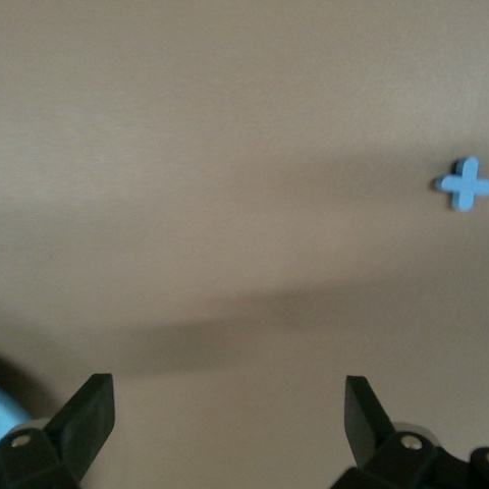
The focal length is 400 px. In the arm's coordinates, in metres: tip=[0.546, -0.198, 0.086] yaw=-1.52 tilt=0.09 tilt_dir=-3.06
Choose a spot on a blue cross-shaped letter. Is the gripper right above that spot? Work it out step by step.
Blue cross-shaped letter: at (465, 185)
Spot straight below the gripper: (237, 322)
Gap right in the image ≈ 0.134 m
Gap up in the image ≈ 0.083 m
Image right, in the arm's axes = (cos(yaw), sin(yaw)) = (cos(-1.52), sin(-1.52)) = (0.051, -0.999)
Image up, in the arm's axes = (-sin(yaw), cos(yaw)) = (0.999, 0.051)
Move = gap right · image right + gap up · image up = 0.134 · (0.051, -0.999) + 0.083 · (0.999, 0.051) = (0.090, -0.130) m
Goal = tip + move = (0.546, -0.198) + (0.090, -0.130) = (0.636, -0.328) m
Distance to move = √(0.090² + (-0.130)²) = 0.158 m
Lined up (within 0.02 m)? 0.158 ≥ 0.02, so no
